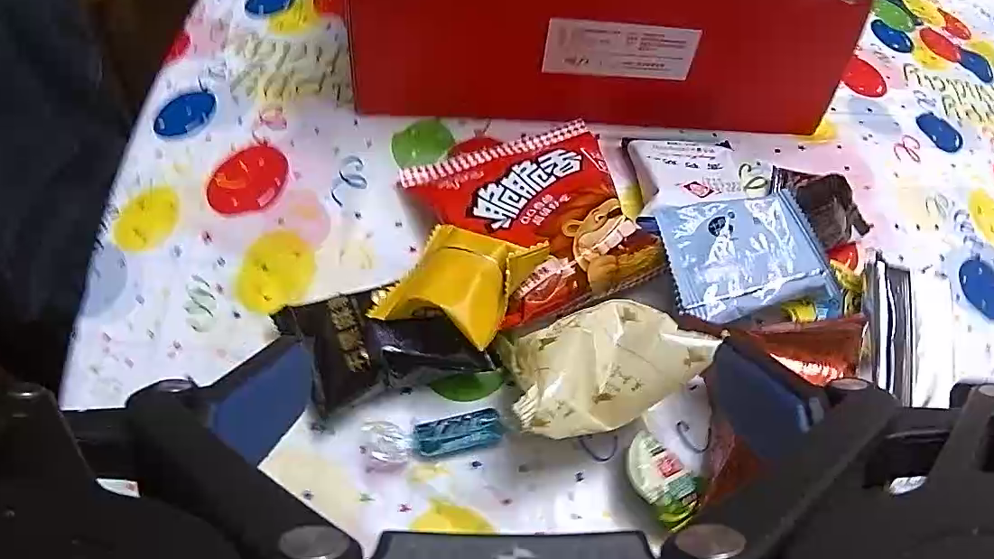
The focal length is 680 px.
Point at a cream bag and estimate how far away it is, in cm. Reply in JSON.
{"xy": [602, 368], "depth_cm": 23.3}
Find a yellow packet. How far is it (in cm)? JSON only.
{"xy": [462, 282], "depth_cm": 25.2}
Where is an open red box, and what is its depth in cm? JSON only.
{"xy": [593, 33], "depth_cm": 33.7}
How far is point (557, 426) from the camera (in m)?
0.217
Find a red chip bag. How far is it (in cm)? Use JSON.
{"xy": [530, 205], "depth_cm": 30.9}
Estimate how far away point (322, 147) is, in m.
0.357
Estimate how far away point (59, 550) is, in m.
0.049
